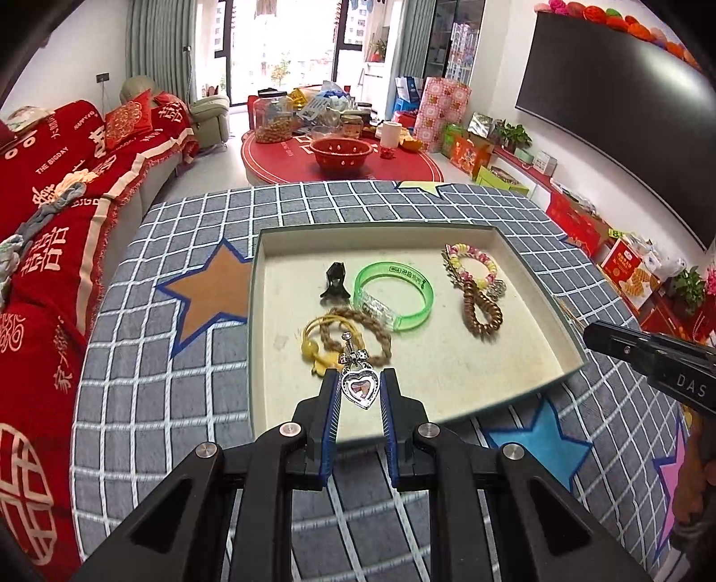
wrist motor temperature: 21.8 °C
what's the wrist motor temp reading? The wrist motor temperature reads 21.8 °C.
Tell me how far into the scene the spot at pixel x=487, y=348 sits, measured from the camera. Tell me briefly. Somewhere near 23.6 centimeters.
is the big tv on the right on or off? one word Off
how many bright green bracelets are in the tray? There is one bright green bracelet in the tray.
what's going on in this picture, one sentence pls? A gripper is over a shallow tray of bracelets and hair accessories on a grey checked cloth with stars, in a living room with a red-covered sofa and a cluttered red table.
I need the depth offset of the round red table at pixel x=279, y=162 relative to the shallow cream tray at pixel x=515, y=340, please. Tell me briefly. Roughly 51.9 centimeters farther from the camera.
